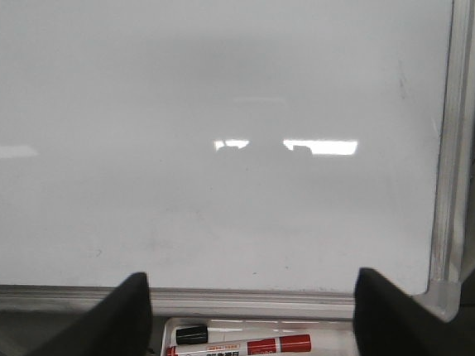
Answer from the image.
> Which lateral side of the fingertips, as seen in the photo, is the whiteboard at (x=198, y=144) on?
Left
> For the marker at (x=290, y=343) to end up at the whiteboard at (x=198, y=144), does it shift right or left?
Left
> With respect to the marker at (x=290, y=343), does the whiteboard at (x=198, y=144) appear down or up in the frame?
Up
